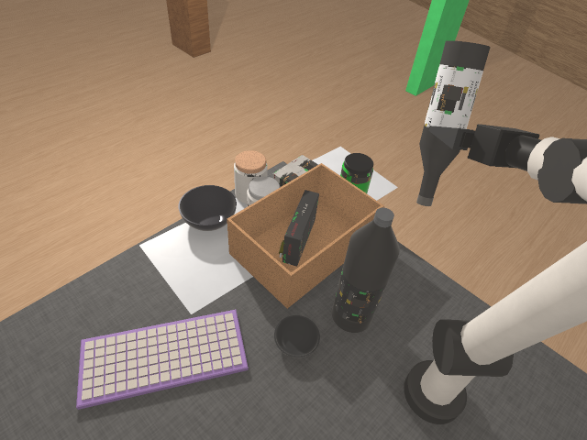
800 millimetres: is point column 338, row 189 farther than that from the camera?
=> Yep
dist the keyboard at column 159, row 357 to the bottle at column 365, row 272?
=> Straight line: 421 millimetres.
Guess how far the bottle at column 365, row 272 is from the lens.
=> The camera is 725 millimetres from the bottle at column 365, row 272.
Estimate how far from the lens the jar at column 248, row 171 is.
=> 1027 millimetres from the camera.
